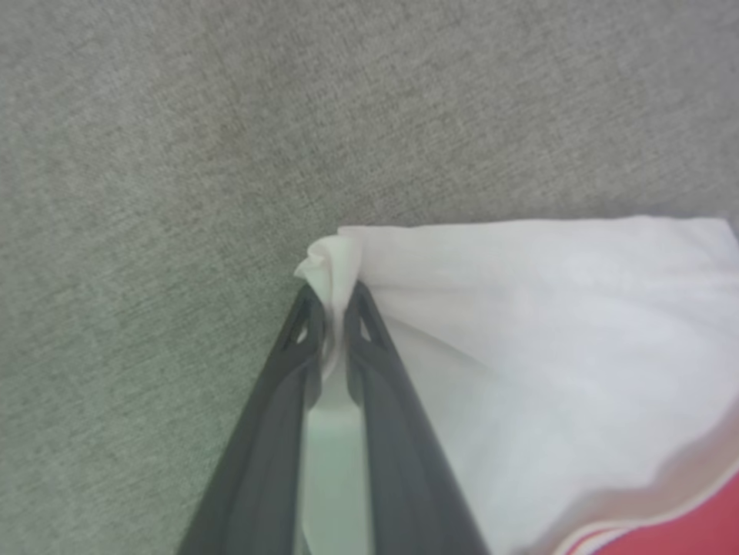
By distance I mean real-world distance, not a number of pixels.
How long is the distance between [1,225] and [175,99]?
49mm

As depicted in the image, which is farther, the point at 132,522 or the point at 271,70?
the point at 132,522

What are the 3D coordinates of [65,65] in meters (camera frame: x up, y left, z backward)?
(0.044, 0.063, -0.071)

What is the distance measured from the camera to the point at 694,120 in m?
0.09

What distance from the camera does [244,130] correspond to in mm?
78

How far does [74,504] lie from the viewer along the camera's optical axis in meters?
0.09

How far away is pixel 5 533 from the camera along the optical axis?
9.3 cm

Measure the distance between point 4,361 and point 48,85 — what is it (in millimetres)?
65

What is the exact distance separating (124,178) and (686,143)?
0.427 ft

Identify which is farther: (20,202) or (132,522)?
(132,522)

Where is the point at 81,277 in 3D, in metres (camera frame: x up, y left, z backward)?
(0.000, 0.065, -0.080)

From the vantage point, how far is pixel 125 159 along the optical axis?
7.6 cm

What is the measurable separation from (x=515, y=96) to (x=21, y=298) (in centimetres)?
12.1

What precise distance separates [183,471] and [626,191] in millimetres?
130

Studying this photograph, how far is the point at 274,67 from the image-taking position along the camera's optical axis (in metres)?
0.08

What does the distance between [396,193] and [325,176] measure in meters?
0.02

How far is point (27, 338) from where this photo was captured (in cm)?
8.2

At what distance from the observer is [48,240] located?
0.08m

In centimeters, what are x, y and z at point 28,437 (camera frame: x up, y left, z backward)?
(-4.0, 8.5, -8.7)

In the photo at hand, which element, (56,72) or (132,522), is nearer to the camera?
(56,72)

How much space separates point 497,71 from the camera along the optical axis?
81 mm
